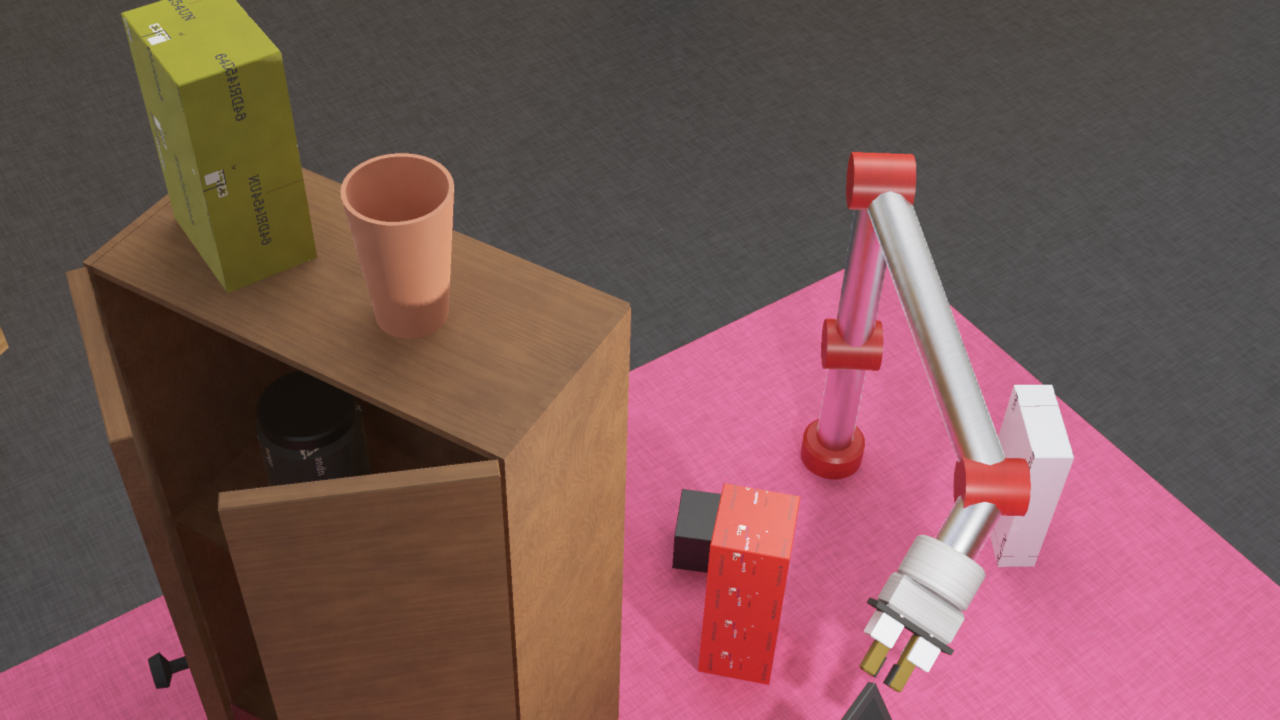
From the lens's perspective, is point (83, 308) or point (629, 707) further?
point (629, 707)

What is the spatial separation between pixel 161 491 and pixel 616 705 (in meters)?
0.45

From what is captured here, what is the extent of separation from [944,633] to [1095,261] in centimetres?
169.5

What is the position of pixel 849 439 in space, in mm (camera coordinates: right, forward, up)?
(228, 1617, -87)

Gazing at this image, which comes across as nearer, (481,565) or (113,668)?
(481,565)

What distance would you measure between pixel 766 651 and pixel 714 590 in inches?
3.93

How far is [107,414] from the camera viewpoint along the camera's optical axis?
0.92 m

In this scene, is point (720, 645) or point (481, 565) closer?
point (481, 565)

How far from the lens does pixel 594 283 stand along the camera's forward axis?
274.5 centimetres

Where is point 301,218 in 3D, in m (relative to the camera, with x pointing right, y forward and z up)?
(-0.227, 0.994, 0.095)

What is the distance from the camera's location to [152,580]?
226.2cm

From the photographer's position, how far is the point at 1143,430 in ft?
8.29

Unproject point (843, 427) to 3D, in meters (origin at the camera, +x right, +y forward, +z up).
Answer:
(0.219, 1.595, -0.073)

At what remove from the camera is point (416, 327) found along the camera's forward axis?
965 millimetres

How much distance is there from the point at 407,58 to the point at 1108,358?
160.0cm

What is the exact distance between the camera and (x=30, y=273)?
272.4cm

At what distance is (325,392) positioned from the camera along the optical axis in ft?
3.78

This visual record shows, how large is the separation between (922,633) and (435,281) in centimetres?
59.1

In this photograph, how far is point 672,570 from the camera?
155.0 cm

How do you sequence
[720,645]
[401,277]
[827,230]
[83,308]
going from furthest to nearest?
[827,230] > [720,645] > [83,308] > [401,277]

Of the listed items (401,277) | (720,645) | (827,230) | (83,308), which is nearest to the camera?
(401,277)

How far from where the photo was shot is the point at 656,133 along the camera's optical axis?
120.59 inches

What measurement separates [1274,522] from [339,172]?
1828 mm
